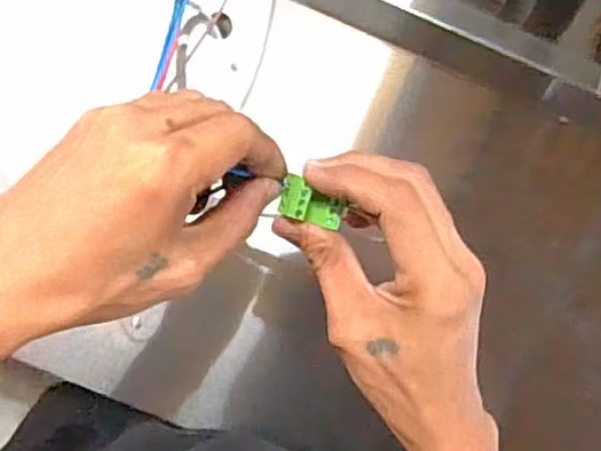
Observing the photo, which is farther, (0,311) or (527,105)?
(527,105)

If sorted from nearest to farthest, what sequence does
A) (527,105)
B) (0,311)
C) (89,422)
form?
1. (0,311)
2. (527,105)
3. (89,422)

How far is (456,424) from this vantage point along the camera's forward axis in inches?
12.82

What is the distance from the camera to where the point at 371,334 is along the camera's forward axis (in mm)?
320

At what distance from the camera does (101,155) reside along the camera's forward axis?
0.256 meters

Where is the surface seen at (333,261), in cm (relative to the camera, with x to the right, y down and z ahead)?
(1.6, 1.8, 33.4)

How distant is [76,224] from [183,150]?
48 millimetres

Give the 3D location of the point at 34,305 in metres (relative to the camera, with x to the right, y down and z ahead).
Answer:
(-0.098, 0.030, 0.256)

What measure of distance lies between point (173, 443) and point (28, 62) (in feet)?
3.976

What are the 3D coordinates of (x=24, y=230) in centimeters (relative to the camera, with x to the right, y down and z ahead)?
(-10.3, 0.2, 26.1)

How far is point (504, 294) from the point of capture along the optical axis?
56.0 centimetres

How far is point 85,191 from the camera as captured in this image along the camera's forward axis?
0.256 m

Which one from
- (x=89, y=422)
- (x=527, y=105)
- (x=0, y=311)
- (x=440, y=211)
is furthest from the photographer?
(x=89, y=422)

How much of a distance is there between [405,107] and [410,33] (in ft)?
0.183

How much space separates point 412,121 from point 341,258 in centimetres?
25.5

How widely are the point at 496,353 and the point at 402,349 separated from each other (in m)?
0.285

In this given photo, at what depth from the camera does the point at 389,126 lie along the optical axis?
554 millimetres

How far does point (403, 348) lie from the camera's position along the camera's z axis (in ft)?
1.015

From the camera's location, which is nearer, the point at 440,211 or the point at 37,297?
the point at 37,297

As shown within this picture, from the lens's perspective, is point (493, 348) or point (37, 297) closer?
point (37, 297)

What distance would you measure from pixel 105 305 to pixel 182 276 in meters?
0.032

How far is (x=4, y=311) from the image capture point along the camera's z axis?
0.255 meters

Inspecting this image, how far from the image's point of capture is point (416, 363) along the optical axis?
12.16 inches
